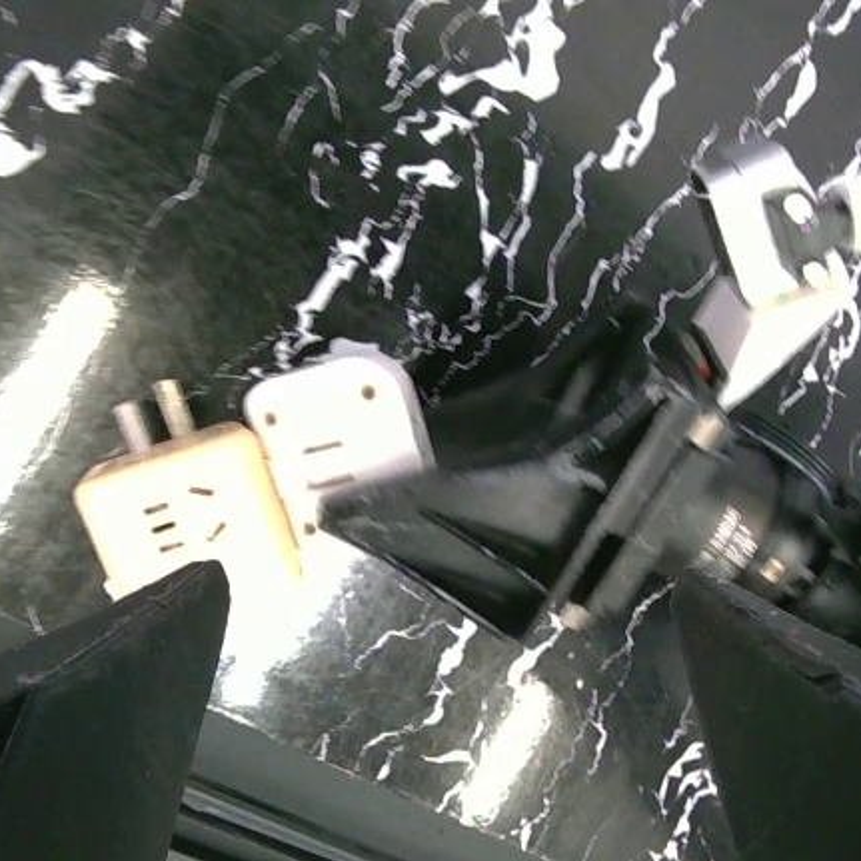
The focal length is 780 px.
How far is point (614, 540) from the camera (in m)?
0.239
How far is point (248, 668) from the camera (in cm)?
31.3
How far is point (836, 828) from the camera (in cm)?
8.8
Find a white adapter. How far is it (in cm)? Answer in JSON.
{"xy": [182, 500], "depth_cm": 24.2}
